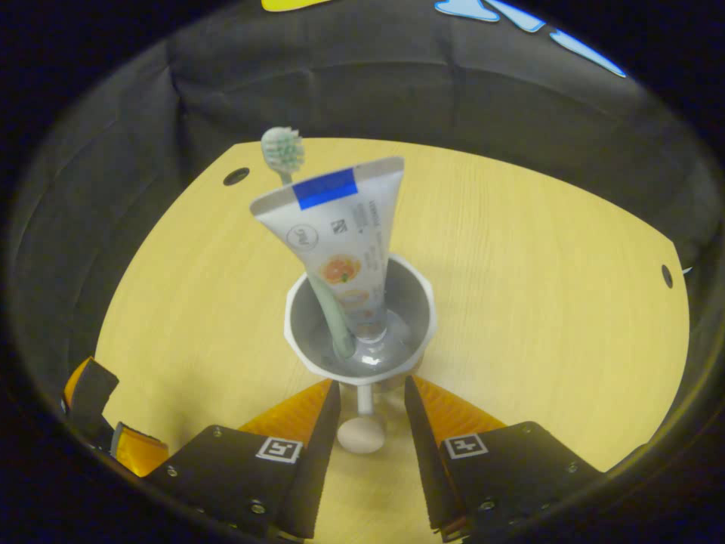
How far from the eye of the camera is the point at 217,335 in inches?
7.56

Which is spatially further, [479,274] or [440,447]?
[479,274]

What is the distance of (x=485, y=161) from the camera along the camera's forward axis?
0.294 m

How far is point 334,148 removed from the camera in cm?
32.8

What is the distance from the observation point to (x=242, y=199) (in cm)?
28.4

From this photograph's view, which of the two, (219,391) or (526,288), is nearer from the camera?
(219,391)

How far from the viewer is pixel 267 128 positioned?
45.1 cm

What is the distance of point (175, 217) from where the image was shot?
0.293 metres

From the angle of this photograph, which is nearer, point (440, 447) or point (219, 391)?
point (440, 447)

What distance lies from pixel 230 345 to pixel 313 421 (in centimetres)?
13.9

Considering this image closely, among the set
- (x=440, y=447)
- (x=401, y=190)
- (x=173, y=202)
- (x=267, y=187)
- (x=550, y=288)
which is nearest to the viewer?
(x=440, y=447)

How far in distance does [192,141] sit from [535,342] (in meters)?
0.852

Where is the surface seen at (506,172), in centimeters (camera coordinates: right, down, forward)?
(20.6, -16.5, 27.8)

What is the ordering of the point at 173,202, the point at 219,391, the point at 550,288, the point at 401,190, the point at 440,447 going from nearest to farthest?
the point at 440,447
the point at 219,391
the point at 550,288
the point at 401,190
the point at 173,202

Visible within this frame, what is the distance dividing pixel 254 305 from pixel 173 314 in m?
0.117

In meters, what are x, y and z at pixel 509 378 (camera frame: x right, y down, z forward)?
(0.117, 0.097, 0.150)

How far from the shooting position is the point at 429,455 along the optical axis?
6.8cm

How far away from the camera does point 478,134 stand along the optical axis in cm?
31.9

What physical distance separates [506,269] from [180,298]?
34.5 centimetres

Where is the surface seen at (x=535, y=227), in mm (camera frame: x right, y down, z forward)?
(199, -61, 224)

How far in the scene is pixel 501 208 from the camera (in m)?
0.241

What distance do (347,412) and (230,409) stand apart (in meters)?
0.107

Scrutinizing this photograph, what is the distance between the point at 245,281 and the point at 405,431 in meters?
0.206
